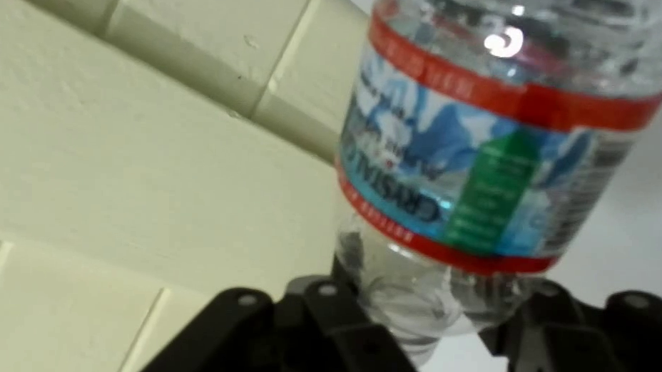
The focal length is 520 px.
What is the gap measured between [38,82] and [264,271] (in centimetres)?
14.8

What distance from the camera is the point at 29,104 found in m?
0.21

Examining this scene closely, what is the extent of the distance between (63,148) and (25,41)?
0.148ft

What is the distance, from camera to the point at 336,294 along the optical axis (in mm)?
123

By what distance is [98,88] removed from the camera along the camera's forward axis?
8.82 inches

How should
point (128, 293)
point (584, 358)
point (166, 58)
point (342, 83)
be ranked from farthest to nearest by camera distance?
point (342, 83), point (128, 293), point (166, 58), point (584, 358)

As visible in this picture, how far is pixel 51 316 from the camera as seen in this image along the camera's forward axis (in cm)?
25.8

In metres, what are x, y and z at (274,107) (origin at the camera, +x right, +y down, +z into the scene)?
(-0.031, -0.042, 0.284)

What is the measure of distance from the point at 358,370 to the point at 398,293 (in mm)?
42

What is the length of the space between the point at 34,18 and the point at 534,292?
0.676ft

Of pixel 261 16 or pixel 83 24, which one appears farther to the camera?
pixel 261 16

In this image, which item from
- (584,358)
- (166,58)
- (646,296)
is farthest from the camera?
(166,58)

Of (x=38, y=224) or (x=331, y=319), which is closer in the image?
(x=331, y=319)

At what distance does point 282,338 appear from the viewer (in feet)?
0.38

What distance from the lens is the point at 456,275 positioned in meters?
0.12

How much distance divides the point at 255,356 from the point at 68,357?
0.21 meters

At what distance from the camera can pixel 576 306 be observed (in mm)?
122

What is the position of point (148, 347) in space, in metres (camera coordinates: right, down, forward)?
(-0.104, 0.092, 0.290)

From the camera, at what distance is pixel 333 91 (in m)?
0.30

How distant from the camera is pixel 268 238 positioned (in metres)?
0.29

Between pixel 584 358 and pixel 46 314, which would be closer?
pixel 584 358

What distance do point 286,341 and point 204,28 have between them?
185mm

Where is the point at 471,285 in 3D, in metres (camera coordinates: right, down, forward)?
(0.033, 0.023, 0.122)
